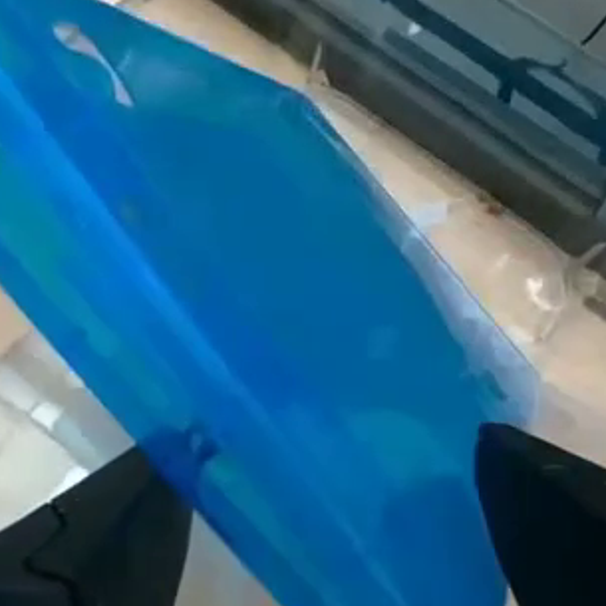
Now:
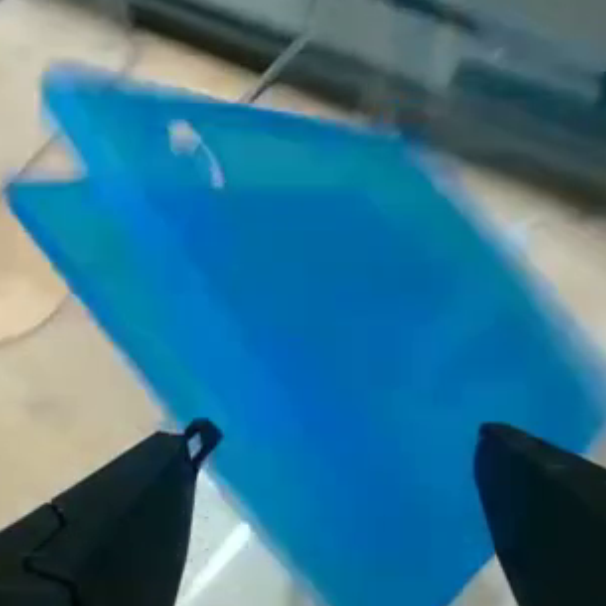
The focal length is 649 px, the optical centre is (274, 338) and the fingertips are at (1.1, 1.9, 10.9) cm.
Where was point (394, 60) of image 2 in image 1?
out of view
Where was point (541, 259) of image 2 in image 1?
[447, 249]
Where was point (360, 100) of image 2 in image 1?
[290, 30]
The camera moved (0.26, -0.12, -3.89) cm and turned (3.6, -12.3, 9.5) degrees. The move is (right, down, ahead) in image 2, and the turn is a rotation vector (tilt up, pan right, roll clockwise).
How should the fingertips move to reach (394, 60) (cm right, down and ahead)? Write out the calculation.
Match in image 1: out of view, so can't triangulate
Depth by eye ≈ 32.0 cm
Right of the camera = (x − centre x) × depth / focal length = (394 − 274) × 32.0 / 649 = 5.9 cm
Down from the camera = (y − centre y) × depth / focal length = (60 − 338) × 32.0 / 649 = -13.7 cm
From the fingertips = (right, down, depth) − fingertips = (5.9, -13.7, 32.0) − (1.1, 1.9, 10.9) = (4.8, -15.6, 21.1) cm
Would the fingertips close on that exact spot? no
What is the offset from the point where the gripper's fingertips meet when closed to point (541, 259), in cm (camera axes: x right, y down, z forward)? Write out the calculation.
Match in image 1: (447, 249)
Lens distortion: small
With the camera's turn undone = (447, 249) rotated by (-3.6, 12.3, -9.5) degrees = (589, 243)
Disparity in x = 589 − 541 = 48 px
Pixels from centre = 589 − 274 = 315 px
Depth = (focal length × move right − pixels from centre × move ahead) / disparity = (649 × 0.26 − 315 × (-3.89)) / 48 = (168.74 − (-1225.35)) / 48 = 1394.09 / 48 = 29.0 cm
Right of the camera = (x − centre x) × depth / focal length = (541 − 274) × 29.0 / 649 = 11.9 cm
Down from the camera = (y − centre y) × depth / focal length = (259 − 338) × 29.0 / 649 = -3.5 cm
From the fingertips = (right, down, depth) − fingertips = (11.9, -3.5, 29.0) − (1.1, 1.9, 10.9) = (10.8, -5.4, 18.1) cm
Would the fingertips close on that exact spot? no
